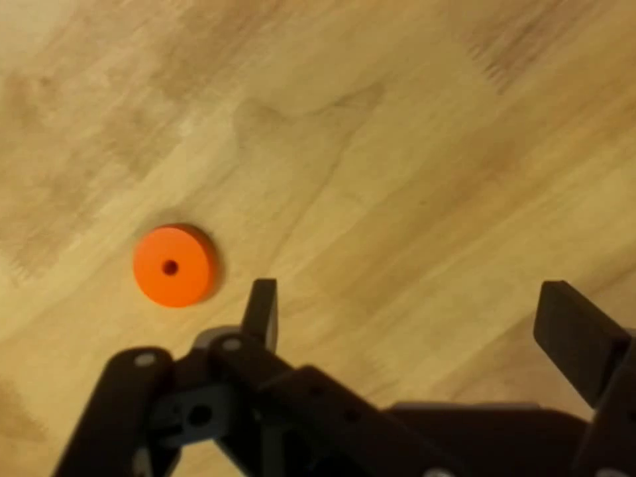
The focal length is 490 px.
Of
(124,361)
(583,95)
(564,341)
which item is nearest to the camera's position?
(124,361)

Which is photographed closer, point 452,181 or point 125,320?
point 452,181

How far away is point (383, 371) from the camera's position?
0.219 metres

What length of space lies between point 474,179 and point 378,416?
14.1 cm

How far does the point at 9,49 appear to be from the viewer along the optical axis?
220mm

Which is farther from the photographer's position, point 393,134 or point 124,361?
point 393,134

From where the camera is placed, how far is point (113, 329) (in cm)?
23.3

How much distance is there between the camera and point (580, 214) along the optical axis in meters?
0.199

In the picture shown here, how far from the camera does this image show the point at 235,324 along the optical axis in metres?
0.226

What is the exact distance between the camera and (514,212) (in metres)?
0.202

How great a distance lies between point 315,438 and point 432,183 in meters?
0.144

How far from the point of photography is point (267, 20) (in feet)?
0.669

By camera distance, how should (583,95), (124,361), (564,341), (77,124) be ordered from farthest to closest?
(77,124) > (583,95) > (564,341) > (124,361)

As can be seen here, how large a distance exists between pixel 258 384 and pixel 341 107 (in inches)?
5.49

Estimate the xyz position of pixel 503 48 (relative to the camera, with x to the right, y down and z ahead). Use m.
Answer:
(0.074, -0.076, 0.194)

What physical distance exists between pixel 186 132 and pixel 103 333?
0.105 metres

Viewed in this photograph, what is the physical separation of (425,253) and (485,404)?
73 millimetres

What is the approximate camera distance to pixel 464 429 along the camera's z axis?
8.9 centimetres

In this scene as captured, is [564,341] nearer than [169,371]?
No

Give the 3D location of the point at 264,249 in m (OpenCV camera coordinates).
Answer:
(-0.024, 0.005, 0.218)

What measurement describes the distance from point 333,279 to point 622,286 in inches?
4.70

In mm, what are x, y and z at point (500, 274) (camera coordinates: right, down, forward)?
(77, 15, 206)

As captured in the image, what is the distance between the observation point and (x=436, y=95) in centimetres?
20.0
